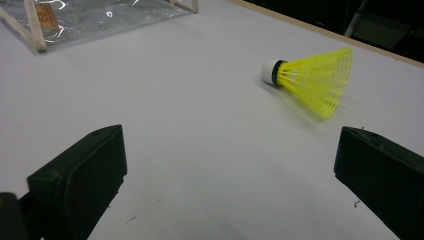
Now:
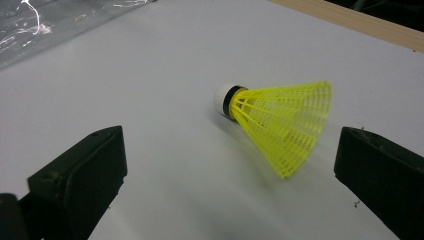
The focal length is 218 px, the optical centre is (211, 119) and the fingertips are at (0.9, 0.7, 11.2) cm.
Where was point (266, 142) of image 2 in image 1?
[308, 95]
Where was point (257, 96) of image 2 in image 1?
[297, 66]
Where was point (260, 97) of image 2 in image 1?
[299, 66]
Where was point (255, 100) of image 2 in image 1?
[296, 69]
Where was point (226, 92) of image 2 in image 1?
[273, 65]
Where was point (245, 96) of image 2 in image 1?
[288, 67]
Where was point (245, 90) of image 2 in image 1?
[286, 63]
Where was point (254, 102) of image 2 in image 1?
[295, 70]
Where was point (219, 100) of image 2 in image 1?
[268, 71]
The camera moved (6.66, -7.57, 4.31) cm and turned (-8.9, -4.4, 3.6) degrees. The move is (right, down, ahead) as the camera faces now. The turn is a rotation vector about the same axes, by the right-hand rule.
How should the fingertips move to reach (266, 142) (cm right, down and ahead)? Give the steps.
Match in image 1: (308, 95)
Lens distortion: small
Without the rotation = (308, 95) rotated by (8.9, 4.4, -3.6) degrees = (330, 51)
Parallax in y = 51 - 142 = -91 px
Pixels from centre = 51 - 119 = -68 px
Depth = (focal length × move down - pixels from centre × move ahead) / parallax = (218 × (-7.57) - (-68) × 4.31) / (-91) = (-1650.26 - (-293.08)) / (-91) = -1357.18 / (-91) = 14.9 cm
Right of the camera = (x - centre x) × depth / focal length = (266 - 211) × 14.9 / 218 = 3.8 cm
Down from the camera = (y - centre y) × depth / focal length = (142 - 119) × 14.9 / 218 = 1.6 cm
From the fingertips = (right, down, depth) - fingertips = (3.8, 1.6, 14.9) - (0.9, 0.7, 11.2) = (2.9, 0.9, 3.7) cm
Between the fingers? no
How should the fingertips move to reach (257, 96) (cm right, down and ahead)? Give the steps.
Match in image 1: (297, 66)
Lens distortion: small
Without the rotation = (297, 66) rotated by (8.9, 4.4, -3.6) degrees = (317, 19)
Parallax in y = 19 - 96 = -77 px
Pixels from centre = 19 - 119 = -100 px
Depth = (focal length × move down - pixels from centre × move ahead) / parallax = (218 × (-7.57) - (-100) × 4.31) / (-77) = (-1650.26 - (-431)) / (-77) = -1219.26 / (-77) = 15.8 cm
Right of the camera = (x - centre x) × depth / focal length = (257 - 211) × 15.8 / 218 = 3.3 cm
Down from the camera = (y - centre y) × depth / focal length = (96 - 119) × 15.8 / 218 = -1.7 cm
From the fingertips = (right, down, depth) - fingertips = (3.3, -1.7, 15.8) - (0.9, 0.7, 11.2) = (2.4, -2.4, 4.6) cm
Between the fingers? no
